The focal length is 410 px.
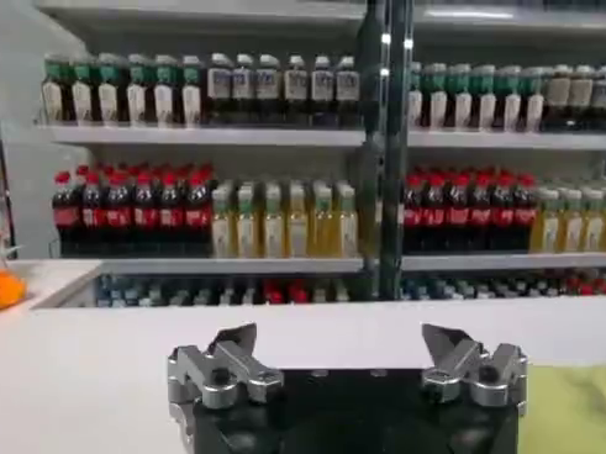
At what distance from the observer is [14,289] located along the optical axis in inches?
26.87

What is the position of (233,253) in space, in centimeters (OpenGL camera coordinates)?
(-19.7, -7.7, -117.9)

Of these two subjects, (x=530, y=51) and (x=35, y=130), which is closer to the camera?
(x=35, y=130)

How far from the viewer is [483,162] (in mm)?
1471

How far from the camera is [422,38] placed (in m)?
1.303

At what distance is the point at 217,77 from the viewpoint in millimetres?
1131

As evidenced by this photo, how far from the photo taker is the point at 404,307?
652mm

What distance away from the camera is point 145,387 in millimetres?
435

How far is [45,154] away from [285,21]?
85.9 cm

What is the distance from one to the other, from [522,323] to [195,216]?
85.7cm

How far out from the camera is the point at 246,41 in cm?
135.4

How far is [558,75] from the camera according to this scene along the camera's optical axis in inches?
46.60

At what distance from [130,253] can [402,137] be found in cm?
81.5

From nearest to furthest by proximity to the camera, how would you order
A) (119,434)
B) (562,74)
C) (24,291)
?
(119,434)
(24,291)
(562,74)

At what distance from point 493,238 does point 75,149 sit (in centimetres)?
141.1

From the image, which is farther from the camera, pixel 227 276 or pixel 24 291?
pixel 227 276

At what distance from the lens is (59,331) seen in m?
0.563

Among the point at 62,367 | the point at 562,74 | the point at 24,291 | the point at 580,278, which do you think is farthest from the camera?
the point at 580,278

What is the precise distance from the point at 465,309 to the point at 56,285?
72.7 cm

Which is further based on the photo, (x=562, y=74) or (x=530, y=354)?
(x=562, y=74)

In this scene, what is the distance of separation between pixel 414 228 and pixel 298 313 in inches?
26.84

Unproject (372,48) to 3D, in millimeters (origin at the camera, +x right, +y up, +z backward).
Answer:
(186, 477, -1088)

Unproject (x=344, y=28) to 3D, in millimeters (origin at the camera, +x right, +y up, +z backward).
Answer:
(128, 597, -1229)
